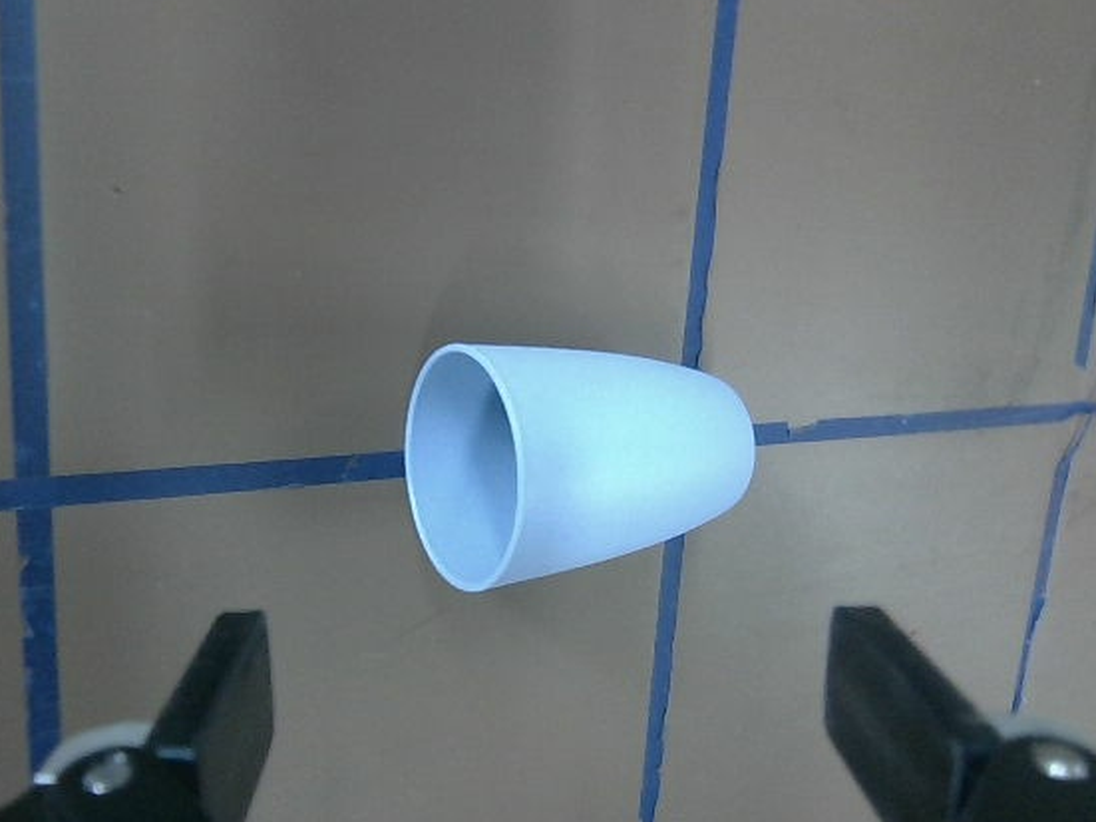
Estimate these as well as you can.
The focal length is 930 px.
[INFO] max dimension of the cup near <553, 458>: 12 centimetres
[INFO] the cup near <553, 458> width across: 7 centimetres
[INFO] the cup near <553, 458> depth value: 27 centimetres
